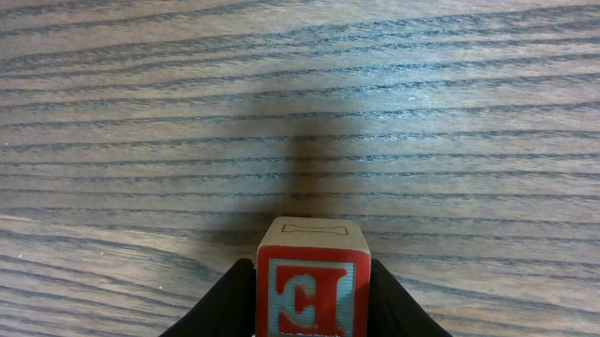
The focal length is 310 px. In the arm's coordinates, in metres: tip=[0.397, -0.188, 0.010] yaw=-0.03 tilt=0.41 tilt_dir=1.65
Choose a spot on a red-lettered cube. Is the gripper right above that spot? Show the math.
Red-lettered cube: pixel (313, 270)
Spot straight below the gripper: (297, 276)
Offset right in the image ≈ 0.005 m
Offset up in the image ≈ 0.009 m
Image right, in the arm's axes = (cos(yaw), sin(yaw)) = (cos(-0.03), sin(-0.03)) = (1.000, -0.030)
Image up, in the arm's axes = (-sin(yaw), cos(yaw)) = (0.030, 1.000)
Move = offset right × image right + offset up × image up = 0.005 × (1.000, -0.030) + 0.009 × (0.030, 1.000) = (0.005, 0.009) m
Target = tip + move = (0.397, -0.188) + (0.005, 0.009) = (0.402, -0.179) m
Distance to move = √(0.005² + 0.009²) = 0.010 m
Lined up (within 0.02 m)? 0.010 < 0.02, so yes
